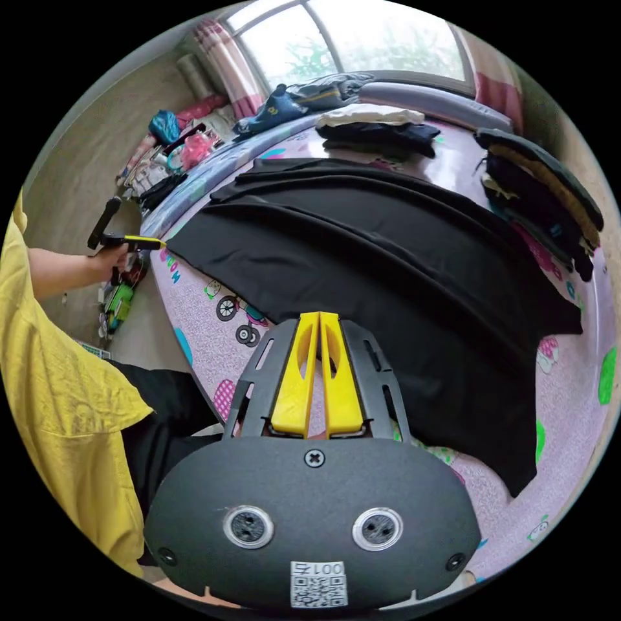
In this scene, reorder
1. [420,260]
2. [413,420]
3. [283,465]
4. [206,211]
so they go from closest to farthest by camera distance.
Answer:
[283,465]
[413,420]
[420,260]
[206,211]

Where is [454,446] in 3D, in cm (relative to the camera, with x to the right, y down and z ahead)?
(18.4, 16.7, 15.5)

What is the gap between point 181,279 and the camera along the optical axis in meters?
0.416

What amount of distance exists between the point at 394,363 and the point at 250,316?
9.63 inches

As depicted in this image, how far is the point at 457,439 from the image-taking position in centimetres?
15.8

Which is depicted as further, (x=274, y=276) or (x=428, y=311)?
(x=274, y=276)

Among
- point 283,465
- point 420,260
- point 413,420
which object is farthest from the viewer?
point 420,260

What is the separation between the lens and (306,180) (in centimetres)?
42.3

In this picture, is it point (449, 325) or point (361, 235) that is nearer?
point (449, 325)

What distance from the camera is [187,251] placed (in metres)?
0.456

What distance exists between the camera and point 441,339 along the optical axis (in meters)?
0.213

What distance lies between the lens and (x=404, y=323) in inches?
9.32

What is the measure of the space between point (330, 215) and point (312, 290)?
0.184 metres

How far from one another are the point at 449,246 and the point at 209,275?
0.502 meters

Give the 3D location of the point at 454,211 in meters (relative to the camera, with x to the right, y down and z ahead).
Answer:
(0.292, -0.218, 0.268)

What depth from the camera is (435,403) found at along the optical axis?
18.7 cm

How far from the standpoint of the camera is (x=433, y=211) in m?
0.290

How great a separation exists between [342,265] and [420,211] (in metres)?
0.214

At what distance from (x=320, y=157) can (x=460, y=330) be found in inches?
25.89

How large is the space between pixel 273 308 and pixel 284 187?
38.8 cm

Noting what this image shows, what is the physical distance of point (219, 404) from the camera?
0.267 m

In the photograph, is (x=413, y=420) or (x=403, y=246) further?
(x=403, y=246)

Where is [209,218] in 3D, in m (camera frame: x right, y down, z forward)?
(-0.346, -0.328, 0.500)
